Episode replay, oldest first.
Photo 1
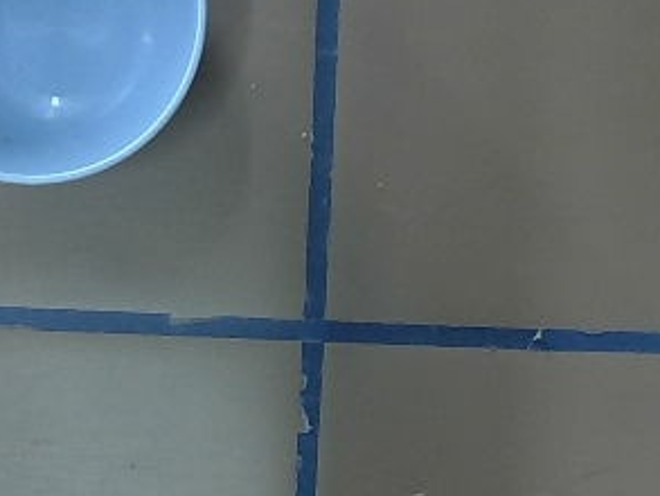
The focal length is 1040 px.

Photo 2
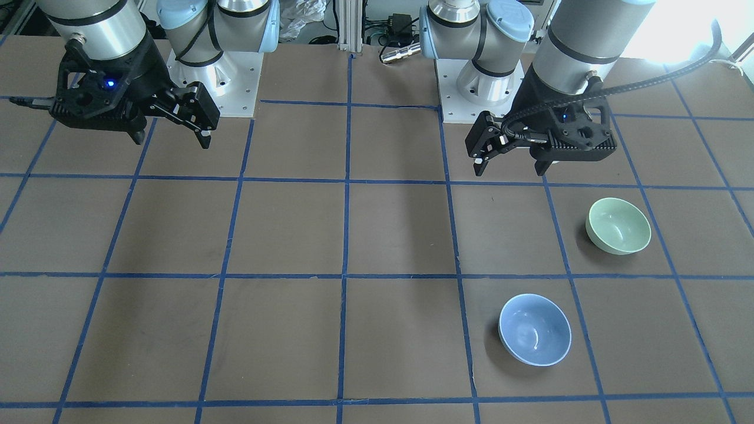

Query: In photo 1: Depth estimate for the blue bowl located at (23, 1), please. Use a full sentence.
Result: The picture puts the blue bowl located at (23, 1) at a depth of 45.3cm.
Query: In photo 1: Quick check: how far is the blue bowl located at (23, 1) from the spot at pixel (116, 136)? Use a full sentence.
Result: The 3D distance between the blue bowl located at (23, 1) and the spot at pixel (116, 136) comes to 7.7cm.
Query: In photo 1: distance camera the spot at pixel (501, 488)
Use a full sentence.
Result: The camera is separated from the spot at pixel (501, 488) by 47.3cm.
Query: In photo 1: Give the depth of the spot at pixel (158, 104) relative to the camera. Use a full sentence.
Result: Relative to the camera, the spot at pixel (158, 104) sits at a depth of 42.0cm.
